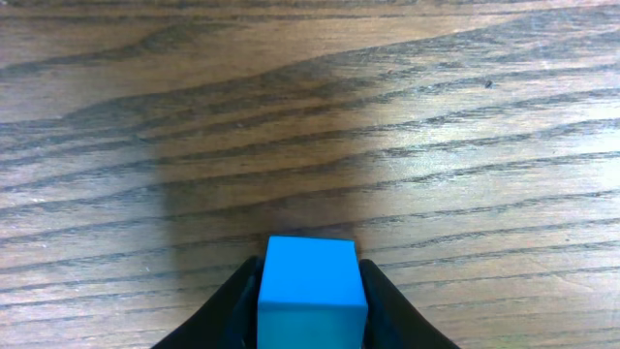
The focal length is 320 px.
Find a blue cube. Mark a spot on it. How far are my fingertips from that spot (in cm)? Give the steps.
Where the fingertips would meet: pixel (309, 275), depth ≈ 9.9 cm
Blue cube: pixel (313, 305), depth ≈ 7.3 cm
Ahead = object depth - fingertip depth = 7.3 - 9.9 = -2.6 cm
Right of the fingertips ≈ 0.1 cm
Down from the fingertips ≈ -0.1 cm
Distance = √(ahead² + right² + down²) = √((-2.6)² + 0.1² + (-0.1)²) = 2.6 cm
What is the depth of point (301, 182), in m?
0.088
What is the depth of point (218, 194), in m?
0.089
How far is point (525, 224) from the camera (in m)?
0.095
